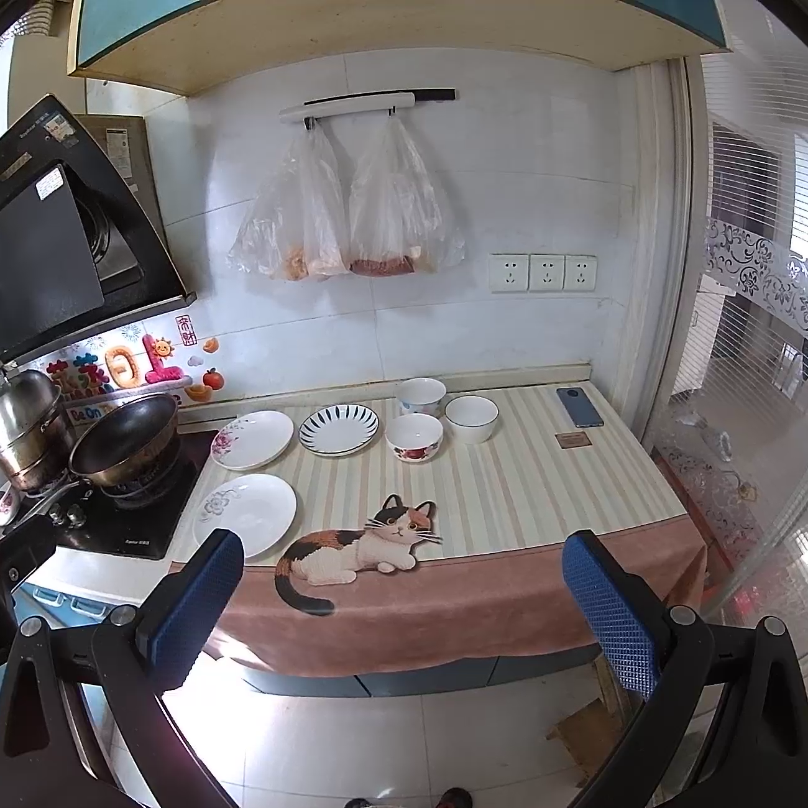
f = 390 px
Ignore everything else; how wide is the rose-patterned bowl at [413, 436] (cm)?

11.1cm.

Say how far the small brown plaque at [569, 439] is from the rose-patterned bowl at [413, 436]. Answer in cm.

33.2cm.

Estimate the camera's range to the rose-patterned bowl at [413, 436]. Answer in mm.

786mm.

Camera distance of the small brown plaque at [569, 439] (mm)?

764mm.

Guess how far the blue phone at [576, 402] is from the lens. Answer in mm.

859mm.

